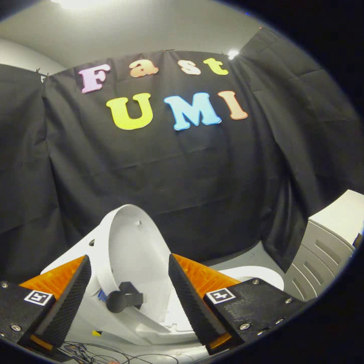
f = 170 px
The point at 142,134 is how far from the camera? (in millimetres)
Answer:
1008 mm
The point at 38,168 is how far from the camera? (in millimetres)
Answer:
748 mm
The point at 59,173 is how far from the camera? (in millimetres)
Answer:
865 mm
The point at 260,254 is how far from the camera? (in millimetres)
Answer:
1002 mm
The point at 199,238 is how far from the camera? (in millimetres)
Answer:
1091 mm
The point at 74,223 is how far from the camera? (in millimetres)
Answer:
934 mm
